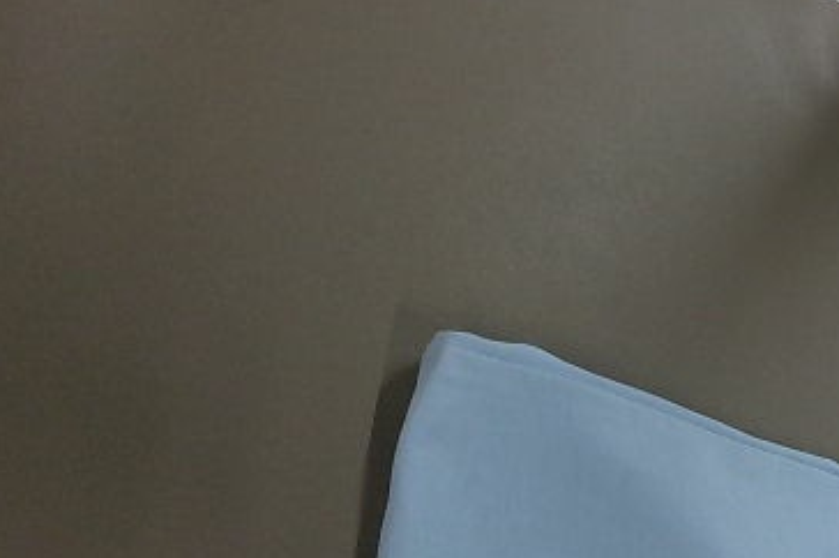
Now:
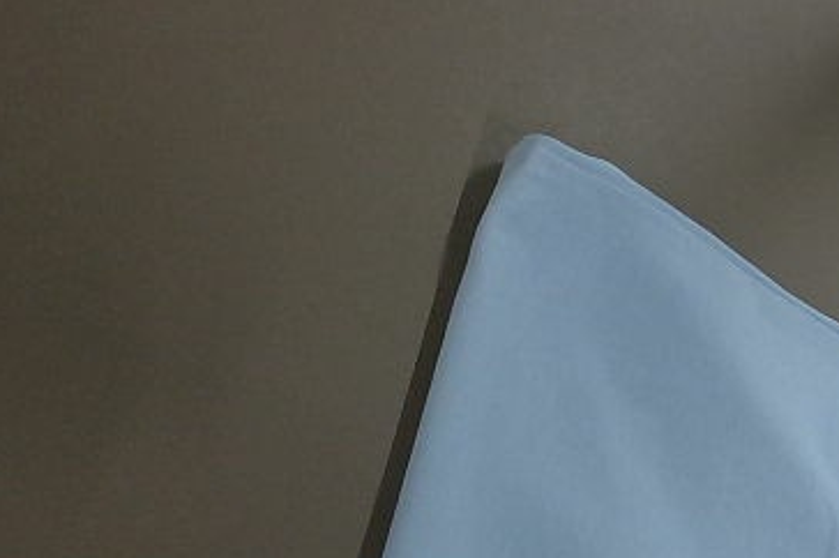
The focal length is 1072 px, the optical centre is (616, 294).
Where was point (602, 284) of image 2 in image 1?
[550, 476]
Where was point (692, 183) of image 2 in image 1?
[640, 335]
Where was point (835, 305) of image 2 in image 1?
[819, 437]
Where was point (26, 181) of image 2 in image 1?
out of view
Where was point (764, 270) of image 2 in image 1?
[733, 416]
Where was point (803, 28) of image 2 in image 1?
[743, 135]
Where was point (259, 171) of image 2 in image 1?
[139, 436]
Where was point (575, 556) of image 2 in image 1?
out of view
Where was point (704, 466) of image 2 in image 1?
out of view
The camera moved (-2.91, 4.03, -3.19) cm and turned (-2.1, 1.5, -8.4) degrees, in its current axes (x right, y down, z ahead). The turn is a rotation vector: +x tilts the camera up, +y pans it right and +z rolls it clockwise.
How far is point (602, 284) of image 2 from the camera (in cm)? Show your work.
In image 1: (550, 476)
Lens distortion: small
With the camera's turn undone = (550, 476) rotated by (2.1, -1.5, 8.4) degrees = (499, 423)
Shift in y = 423 - 284 = 139 px
Pixels from centre = 423 - 294 = 129 px
Depth = (focal length * move down - pixels from centre * move ahead) / shift = (1072 * 4.03 - 129 * (-3.19)) / 139 = (4320.16 - (-411.51)) / 139 = 4731.67 / 139 = 34.0 cm
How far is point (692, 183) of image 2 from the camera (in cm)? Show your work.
In image 1: (640, 335)
Lens distortion: small
With the camera's turn undone = (640, 335) rotated by (2.1, -1.5, 8.4) degrees = (609, 297)
Shift in y = 297 - 183 = 114 px
Pixels from centre = 297 - 294 = 3 px
Depth = (focal length * move down - pixels from centre * move ahead) / shift = (1072 * 4.03 - 3 * (-3.19)) / 114 = (4320.16 - (-9.57)) / 114 = 4329.73 / 114 = 38.0 cm
